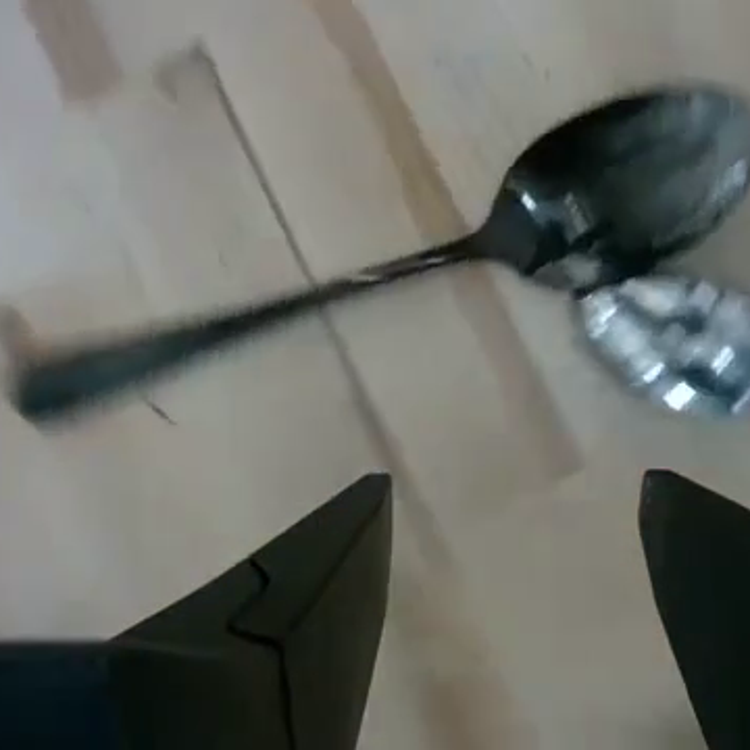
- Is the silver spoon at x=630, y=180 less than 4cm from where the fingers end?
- no
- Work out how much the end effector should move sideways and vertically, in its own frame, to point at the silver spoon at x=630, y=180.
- right by 2.9cm and up by 4.6cm
